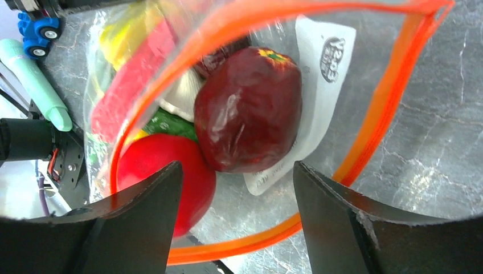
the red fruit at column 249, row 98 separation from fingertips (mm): 41
